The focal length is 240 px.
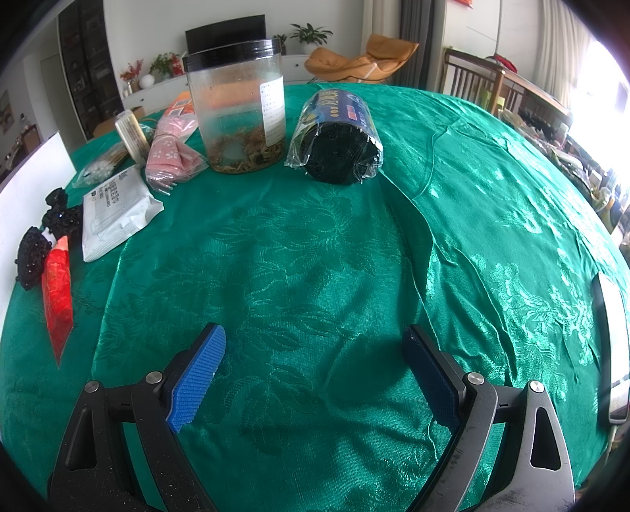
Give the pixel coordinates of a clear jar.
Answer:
[236,105]

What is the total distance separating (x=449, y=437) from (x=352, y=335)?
0.241 feet

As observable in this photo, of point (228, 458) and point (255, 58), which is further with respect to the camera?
point (255, 58)

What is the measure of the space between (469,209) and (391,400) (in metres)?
0.163

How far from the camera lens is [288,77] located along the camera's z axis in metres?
2.069

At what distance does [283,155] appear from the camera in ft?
0.718

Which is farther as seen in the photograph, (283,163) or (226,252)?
(283,163)

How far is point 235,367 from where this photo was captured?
10.3 cm

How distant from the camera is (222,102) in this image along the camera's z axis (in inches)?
6.14

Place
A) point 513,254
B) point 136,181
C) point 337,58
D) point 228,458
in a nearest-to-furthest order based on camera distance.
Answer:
point 228,458 → point 513,254 → point 136,181 → point 337,58

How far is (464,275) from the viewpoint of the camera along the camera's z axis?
0.134 m

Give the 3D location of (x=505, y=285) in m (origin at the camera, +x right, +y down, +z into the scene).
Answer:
(0.129, 0.019, 0.129)

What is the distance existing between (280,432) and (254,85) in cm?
22.0

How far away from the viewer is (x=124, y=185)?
0.182 meters

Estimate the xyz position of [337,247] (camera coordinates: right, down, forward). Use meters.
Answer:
(0.014, -0.005, 0.148)

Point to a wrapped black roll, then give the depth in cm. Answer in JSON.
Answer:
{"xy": [337, 137], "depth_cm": 15.6}

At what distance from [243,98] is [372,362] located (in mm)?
198

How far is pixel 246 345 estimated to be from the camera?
111mm

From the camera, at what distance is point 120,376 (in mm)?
93
